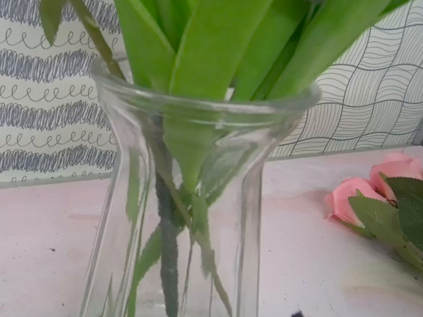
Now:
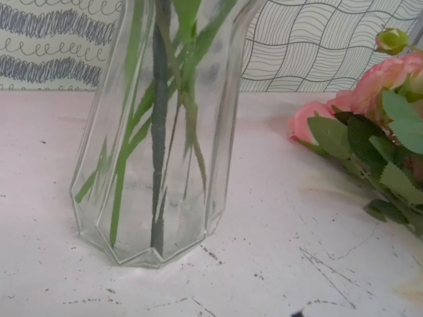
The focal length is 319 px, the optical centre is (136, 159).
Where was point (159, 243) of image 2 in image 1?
out of view
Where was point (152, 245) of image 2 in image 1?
out of view
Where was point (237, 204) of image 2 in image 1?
out of view
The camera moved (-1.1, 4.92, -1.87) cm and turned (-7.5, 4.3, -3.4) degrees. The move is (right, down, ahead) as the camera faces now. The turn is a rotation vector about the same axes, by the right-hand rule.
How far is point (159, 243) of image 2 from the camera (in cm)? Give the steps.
Match in image 1: out of view, so can't triangulate
Depth by eye ≈ 19.6 cm
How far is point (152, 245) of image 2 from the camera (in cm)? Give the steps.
Match in image 1: out of view, so can't triangulate
Depth by eye ≈ 19.5 cm
